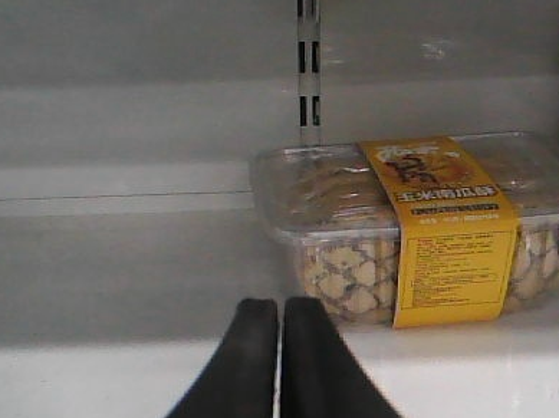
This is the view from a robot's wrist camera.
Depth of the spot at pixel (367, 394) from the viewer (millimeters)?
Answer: 88 millimeters
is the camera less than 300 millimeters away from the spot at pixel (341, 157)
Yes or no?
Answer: No
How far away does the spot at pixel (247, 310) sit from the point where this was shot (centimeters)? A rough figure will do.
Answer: 11 centimeters
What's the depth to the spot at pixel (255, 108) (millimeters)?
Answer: 631 millimeters
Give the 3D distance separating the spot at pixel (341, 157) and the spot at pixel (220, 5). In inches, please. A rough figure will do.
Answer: 7 inches
